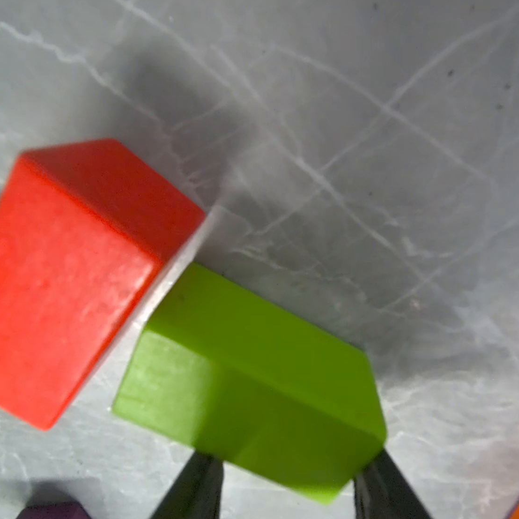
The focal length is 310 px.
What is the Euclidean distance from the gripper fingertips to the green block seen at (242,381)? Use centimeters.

About 3.6 cm

